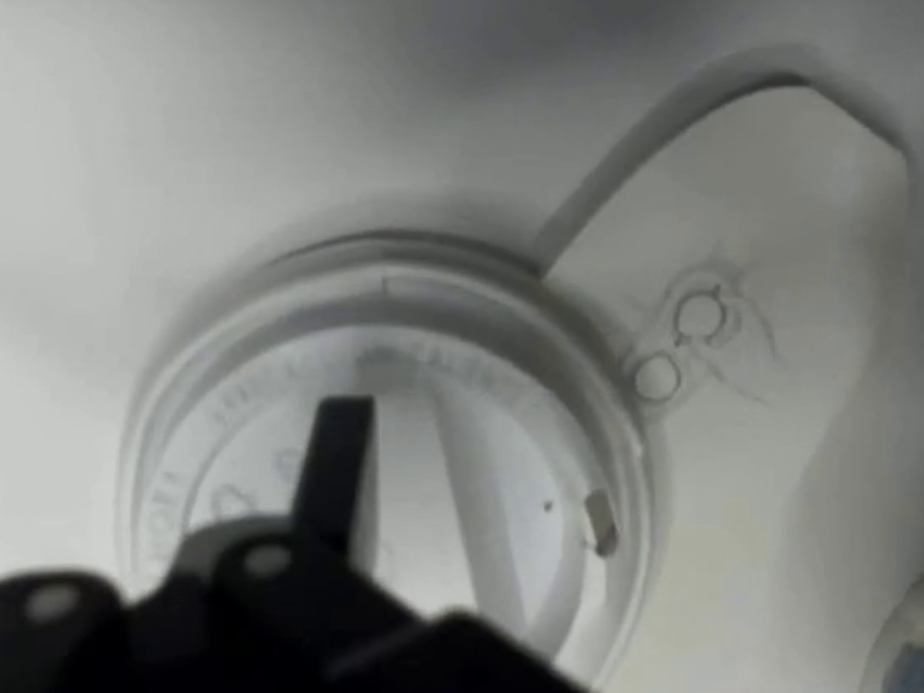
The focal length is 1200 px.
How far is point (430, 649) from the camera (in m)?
0.09
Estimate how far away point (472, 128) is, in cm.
19.5
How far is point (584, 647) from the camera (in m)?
0.22
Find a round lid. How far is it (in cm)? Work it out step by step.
Pixel: (405, 320)
Endpoints: (145, 384), (648, 488)
Span in the image = √((648 − 145)² + (488 − 384)²) = 514 px
Physical span ≈ 8.9 cm
Distance = focal length × physical span / span in the image = 1200 × 8.9 / 514 = 20.8 cm
